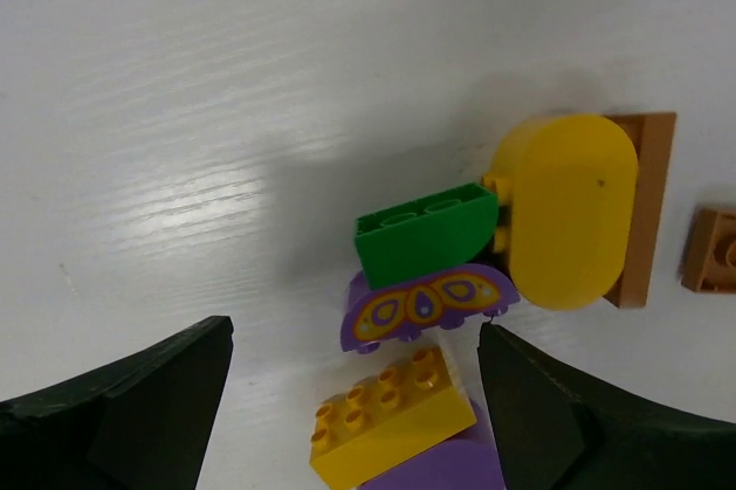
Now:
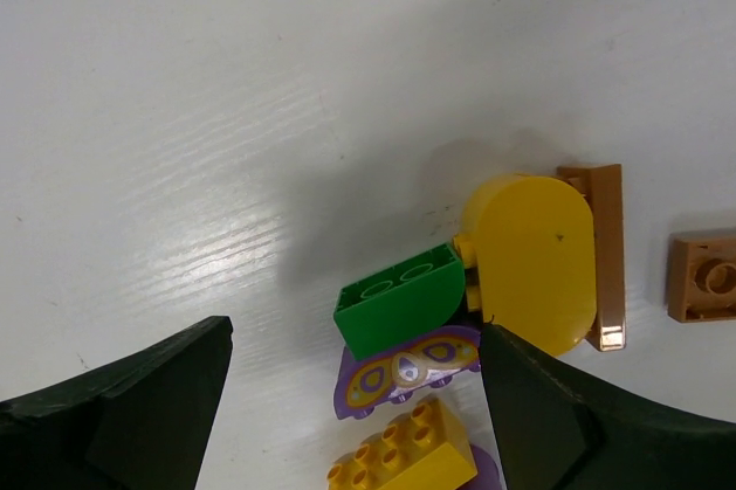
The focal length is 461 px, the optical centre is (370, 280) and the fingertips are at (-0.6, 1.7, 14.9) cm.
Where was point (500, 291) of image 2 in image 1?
[532, 234]
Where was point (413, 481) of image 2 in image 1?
[408, 425]
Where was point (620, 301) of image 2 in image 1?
[648, 259]
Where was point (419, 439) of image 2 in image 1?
[421, 381]
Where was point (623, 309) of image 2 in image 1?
[649, 268]
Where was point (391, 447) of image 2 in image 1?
[388, 388]
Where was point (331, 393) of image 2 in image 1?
[339, 322]
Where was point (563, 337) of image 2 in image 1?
[585, 291]
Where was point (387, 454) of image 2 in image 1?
[385, 395]
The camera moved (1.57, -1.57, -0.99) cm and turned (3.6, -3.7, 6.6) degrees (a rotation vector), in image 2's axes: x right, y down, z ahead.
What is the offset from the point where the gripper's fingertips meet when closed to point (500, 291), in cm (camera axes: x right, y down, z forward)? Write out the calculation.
Same point in image 1: (532, 234)
Lens distortion: small
Without the rotation = (532, 234) rotated by (-3.6, 3.7, -6.6) degrees = (560, 242)
Disparity in x = 560 - 500 = 60 px
Pixels from centre = 560 - 370 = 190 px
Depth = (focal length * move right - pixels from centre * move ahead) / disparity = (461 * 1.57 - 190 * (-0.99)) / 60 = (723.77 - (-188.1)) / 60 = 911.87 / 60 = 15.2 cm
Right of the camera = (x - centre x) * depth / focal length = (500 - 370) * 15.2 / 461 = 4.3 cm
Down from the camera = (y - centre y) * depth / focal length = (291 - 280) * 15.2 / 461 = 0.4 cm
From the fingertips = (right, down, depth) - fingertips = (4.3, 0.4, 15.2) - (-0.6, 1.7, 14.9) = (4.9, -1.3, 0.3) cm
Would closing now pinch that exact spot? maybe
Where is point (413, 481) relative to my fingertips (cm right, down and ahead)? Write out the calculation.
Same point in image 1: (408, 425)
Lens distortion: small
Without the rotation = (408, 425) rotated by (-3.6, 3.7, -6.6) degrees = (458, 452)
Disparity in x = 458 - 413 = 45 px
Pixels from centre = 458 - 370 = 88 px
Depth = (focal length * move right - pixels from centre * move ahead) / disparity = (461 * 1.57 - 88 * (-0.99)) / 45 = (723.77 - (-87.12)) / 45 = 810.89 / 45 = 18.0 cm
Right of the camera = (x - centre x) * depth / focal length = (413 - 370) * 18.0 / 461 = 1.7 cm
Down from the camera = (y - centre y) * depth / focal length = (481 - 280) * 18.0 / 461 = 7.8 cm
From the fingertips = (right, down, depth) - fingertips = (1.7, 7.8, 18.0) - (-0.6, 1.7, 14.9) = (2.3, 6.1, 3.1) cm
Would closing now pinch that exact spot? no
